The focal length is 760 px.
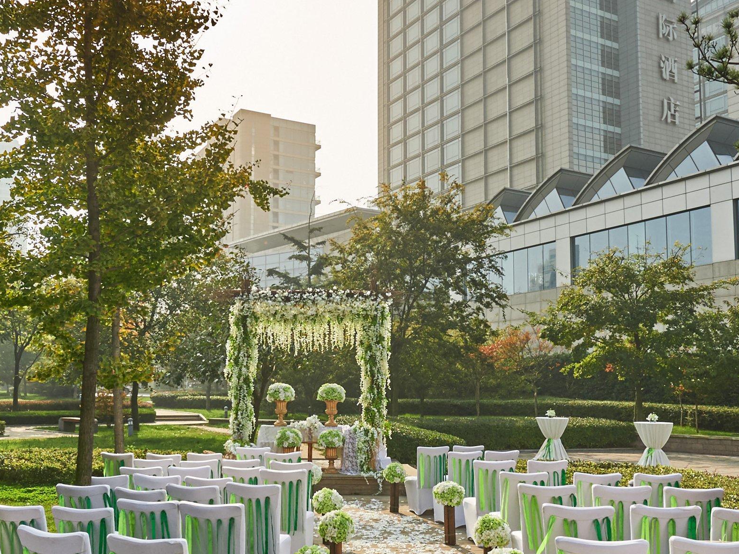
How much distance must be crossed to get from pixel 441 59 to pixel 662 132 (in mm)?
18859

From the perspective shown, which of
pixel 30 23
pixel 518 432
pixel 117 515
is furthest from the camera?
pixel 518 432

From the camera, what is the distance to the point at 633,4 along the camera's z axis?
52218 mm

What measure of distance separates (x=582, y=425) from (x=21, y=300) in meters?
15.5

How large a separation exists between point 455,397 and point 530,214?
10481 mm

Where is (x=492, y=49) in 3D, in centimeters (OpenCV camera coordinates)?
(860, -1657, 5647)

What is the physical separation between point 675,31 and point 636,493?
54.7 metres

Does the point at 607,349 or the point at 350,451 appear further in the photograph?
the point at 607,349

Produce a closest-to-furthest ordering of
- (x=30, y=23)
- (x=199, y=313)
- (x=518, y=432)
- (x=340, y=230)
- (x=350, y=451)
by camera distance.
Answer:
(x=30, y=23), (x=350, y=451), (x=518, y=432), (x=199, y=313), (x=340, y=230)

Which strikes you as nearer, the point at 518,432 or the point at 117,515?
the point at 117,515

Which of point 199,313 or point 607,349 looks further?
point 199,313

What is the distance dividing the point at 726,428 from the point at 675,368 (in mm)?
3294

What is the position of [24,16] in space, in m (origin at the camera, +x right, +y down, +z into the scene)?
(-4.65, -3.49, 9.73)

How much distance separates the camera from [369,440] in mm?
14165

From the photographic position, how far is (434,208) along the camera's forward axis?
2647 centimetres

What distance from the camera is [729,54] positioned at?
31.6 ft

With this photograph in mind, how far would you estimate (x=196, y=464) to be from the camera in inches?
338

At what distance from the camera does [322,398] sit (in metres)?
16.2

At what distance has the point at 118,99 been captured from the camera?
10.6 m

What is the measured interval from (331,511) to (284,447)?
6.06 metres

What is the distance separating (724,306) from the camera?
90.3 ft

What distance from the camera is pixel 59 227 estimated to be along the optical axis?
10.1m

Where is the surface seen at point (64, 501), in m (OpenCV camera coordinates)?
(-2.55, 1.86, 6.05)
